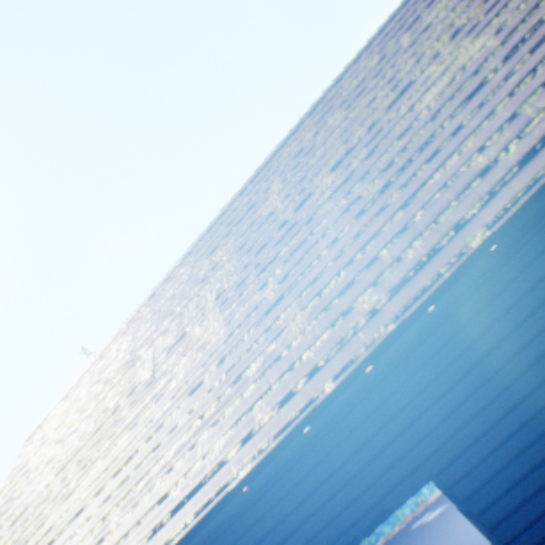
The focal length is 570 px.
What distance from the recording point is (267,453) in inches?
244

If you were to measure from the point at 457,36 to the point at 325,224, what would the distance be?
3418 mm

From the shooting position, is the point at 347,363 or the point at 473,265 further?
the point at 347,363

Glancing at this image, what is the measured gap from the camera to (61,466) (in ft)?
35.3

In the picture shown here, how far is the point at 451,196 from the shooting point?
633 cm

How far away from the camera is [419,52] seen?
9144 millimetres

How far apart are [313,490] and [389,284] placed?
238 cm

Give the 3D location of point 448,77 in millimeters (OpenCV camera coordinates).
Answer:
(2397, -2720, 7949)

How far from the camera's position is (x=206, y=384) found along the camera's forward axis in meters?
8.16

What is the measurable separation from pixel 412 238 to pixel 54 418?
10031 millimetres

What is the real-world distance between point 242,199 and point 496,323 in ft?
22.5

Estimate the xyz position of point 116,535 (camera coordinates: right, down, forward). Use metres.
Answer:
(-2.12, 3.50, 7.63)

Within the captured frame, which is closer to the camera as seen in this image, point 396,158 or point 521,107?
point 521,107

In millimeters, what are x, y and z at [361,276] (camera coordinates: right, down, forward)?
(1014, 23, 6765)

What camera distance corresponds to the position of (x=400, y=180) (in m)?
7.34

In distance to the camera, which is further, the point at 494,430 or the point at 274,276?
the point at 274,276

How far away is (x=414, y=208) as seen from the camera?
6732 millimetres

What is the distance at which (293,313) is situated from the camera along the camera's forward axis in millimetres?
7452

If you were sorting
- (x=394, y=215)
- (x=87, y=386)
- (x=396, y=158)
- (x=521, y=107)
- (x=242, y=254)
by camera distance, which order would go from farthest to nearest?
(x=87, y=386) > (x=242, y=254) > (x=396, y=158) > (x=394, y=215) > (x=521, y=107)

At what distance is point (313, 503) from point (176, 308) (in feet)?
18.0

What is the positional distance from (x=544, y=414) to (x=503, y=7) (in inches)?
216

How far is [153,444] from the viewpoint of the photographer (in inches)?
328

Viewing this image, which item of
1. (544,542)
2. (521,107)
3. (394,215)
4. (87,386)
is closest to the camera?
(544,542)
